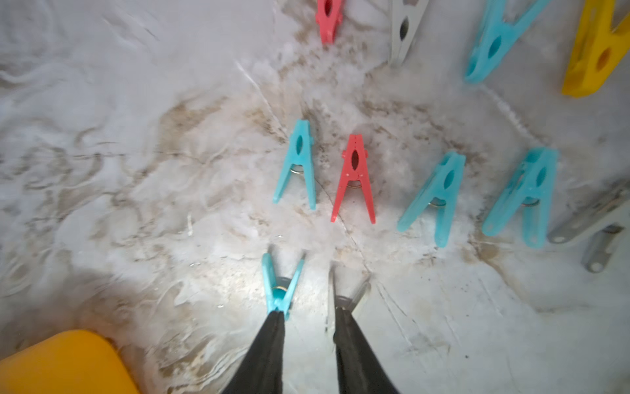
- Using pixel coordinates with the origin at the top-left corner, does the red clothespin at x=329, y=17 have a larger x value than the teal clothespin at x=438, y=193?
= no
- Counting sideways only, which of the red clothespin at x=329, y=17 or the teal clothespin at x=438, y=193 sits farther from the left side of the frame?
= the teal clothespin
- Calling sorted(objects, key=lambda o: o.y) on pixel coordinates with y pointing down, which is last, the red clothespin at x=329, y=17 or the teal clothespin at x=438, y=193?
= the teal clothespin
